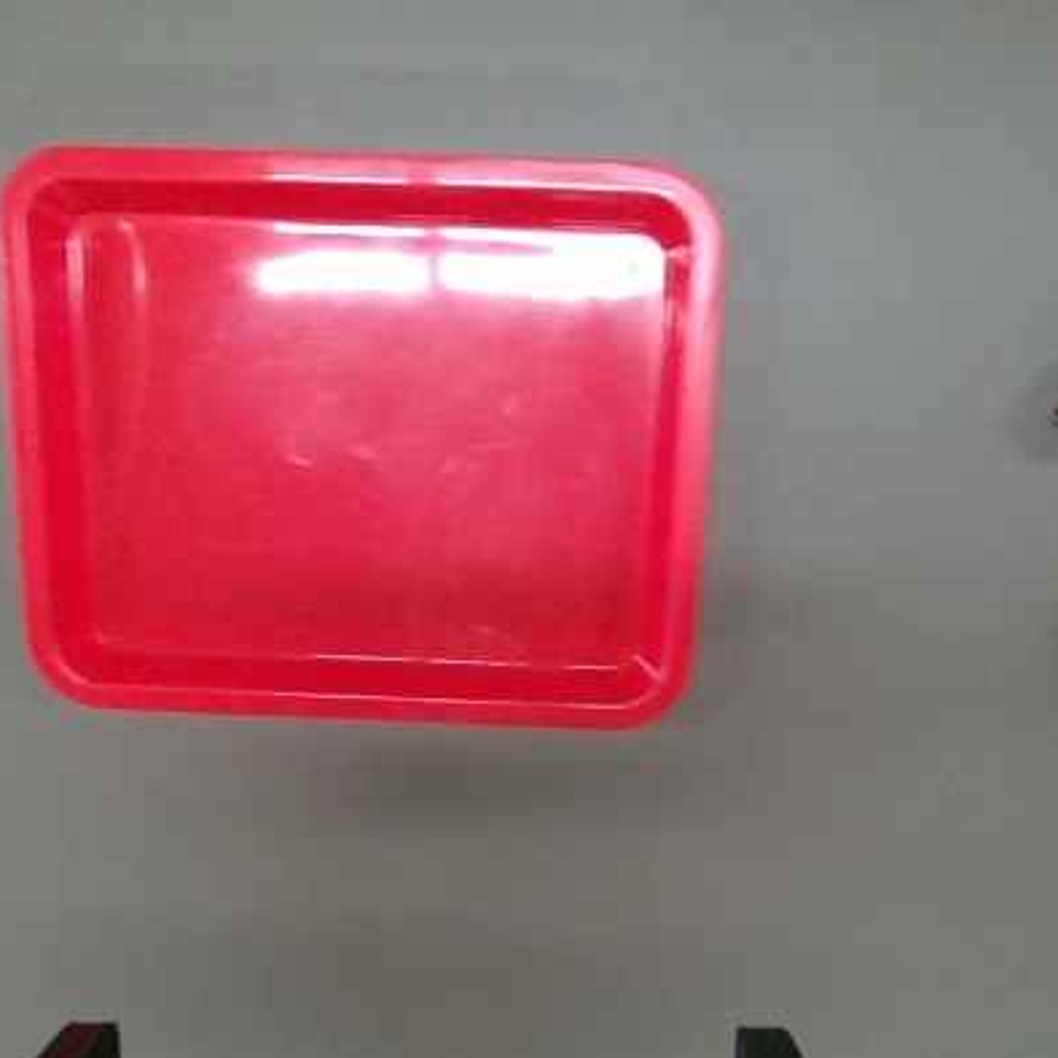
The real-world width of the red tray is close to 0.33 m.
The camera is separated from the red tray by 0.52 m.
